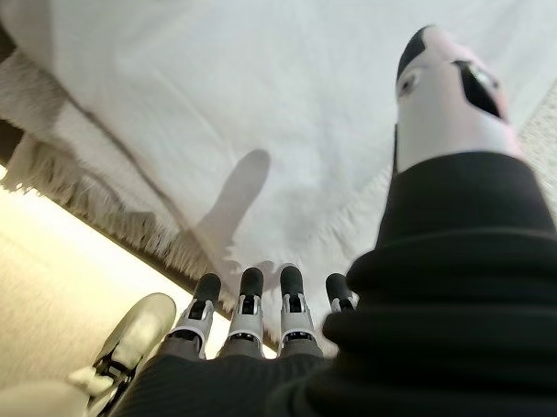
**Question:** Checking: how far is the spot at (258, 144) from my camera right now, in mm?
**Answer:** 198

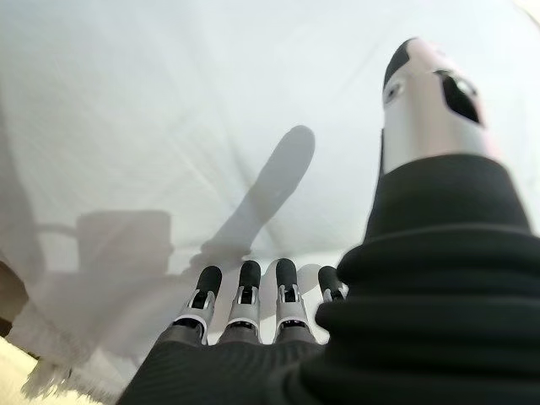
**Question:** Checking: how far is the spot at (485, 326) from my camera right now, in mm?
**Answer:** 43

